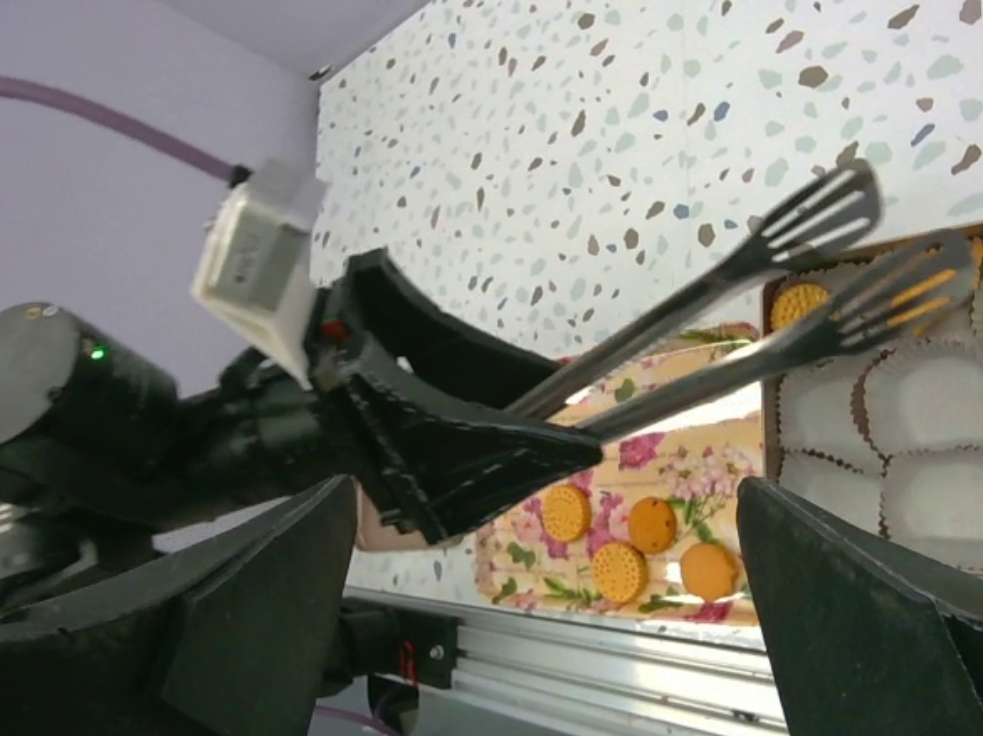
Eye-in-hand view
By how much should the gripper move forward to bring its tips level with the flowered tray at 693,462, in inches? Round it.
The flowered tray at 693,462 is 8 inches ahead.

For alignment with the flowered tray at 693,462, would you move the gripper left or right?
I'm going with right.

